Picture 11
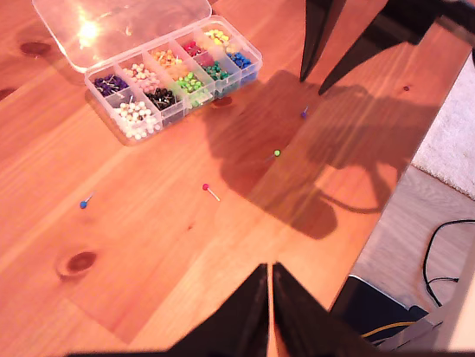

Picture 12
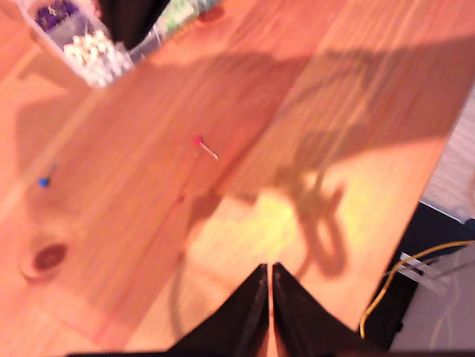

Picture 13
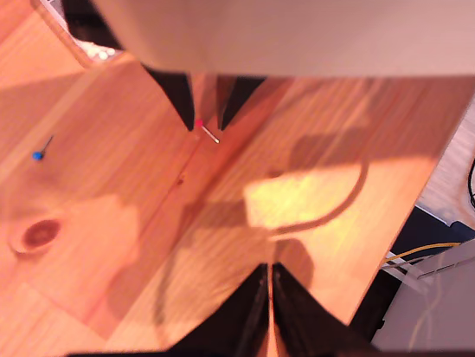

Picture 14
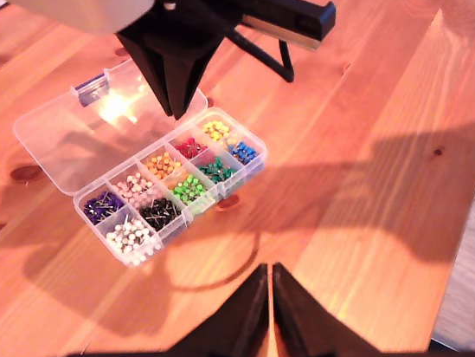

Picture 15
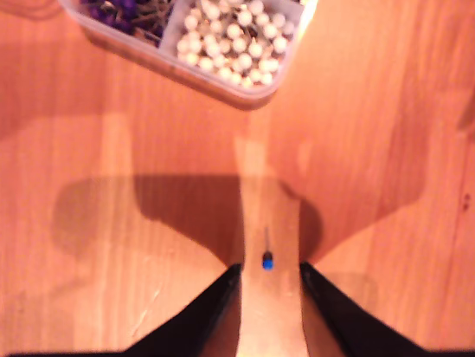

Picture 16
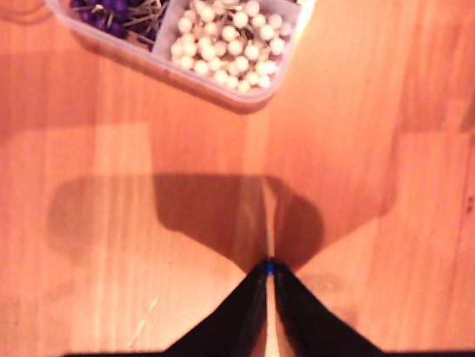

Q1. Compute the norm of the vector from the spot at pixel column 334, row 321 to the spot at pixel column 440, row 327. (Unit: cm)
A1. Looks like 7.0 centimetres.

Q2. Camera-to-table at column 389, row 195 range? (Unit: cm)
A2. Close to 12.7 centimetres.

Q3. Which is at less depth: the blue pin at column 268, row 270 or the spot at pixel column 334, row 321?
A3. Looks like the spot at pixel column 334, row 321.

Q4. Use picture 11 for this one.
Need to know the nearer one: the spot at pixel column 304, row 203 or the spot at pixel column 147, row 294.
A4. The spot at pixel column 147, row 294 is closer.

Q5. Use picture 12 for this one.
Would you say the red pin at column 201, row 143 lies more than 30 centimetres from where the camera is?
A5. No

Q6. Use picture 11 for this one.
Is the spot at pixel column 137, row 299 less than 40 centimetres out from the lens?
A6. Yes

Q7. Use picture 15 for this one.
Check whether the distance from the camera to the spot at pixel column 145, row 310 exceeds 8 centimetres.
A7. Yes

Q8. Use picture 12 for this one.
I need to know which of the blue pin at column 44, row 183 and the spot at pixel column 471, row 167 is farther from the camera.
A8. That would be the spot at pixel column 471, row 167.

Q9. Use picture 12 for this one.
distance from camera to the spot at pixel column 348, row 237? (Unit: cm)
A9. 19.0 centimetres.

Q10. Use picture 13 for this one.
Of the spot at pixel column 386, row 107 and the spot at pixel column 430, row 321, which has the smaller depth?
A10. The spot at pixel column 386, row 107 is the nearer one.

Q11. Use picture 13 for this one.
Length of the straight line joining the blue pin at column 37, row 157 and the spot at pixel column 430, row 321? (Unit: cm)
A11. My estimate is 53.3 centimetres.

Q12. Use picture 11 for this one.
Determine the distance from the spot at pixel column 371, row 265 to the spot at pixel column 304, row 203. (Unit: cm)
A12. About 88.5 centimetres apart.

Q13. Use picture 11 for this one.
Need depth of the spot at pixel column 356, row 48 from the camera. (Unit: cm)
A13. It's about 25.1 centimetres away.

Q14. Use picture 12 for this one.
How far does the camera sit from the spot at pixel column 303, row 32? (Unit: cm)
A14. Around 22.9 centimetres.

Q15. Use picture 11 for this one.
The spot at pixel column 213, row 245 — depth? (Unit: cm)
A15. The depth is 25.6 centimetres.

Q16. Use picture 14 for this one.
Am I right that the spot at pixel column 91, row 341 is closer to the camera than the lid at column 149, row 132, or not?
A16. Yes

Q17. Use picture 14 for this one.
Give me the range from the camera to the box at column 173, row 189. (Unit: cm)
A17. I'd say 28.2 centimetres.

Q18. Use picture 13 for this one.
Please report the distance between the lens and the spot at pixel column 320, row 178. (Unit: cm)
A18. Around 19.7 centimetres.

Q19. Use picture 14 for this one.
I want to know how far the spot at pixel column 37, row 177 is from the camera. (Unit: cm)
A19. Its depth is about 30.1 centimetres.

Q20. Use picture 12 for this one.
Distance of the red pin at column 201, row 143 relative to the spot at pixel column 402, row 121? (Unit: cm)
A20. Around 10.9 centimetres.

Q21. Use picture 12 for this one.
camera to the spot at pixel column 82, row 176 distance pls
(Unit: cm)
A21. 20.5 centimetres from the camera.

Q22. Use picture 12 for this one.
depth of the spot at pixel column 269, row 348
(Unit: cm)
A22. Close to 17.6 centimetres.

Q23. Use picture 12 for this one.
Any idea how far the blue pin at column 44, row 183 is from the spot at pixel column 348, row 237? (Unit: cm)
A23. ~15.5 centimetres

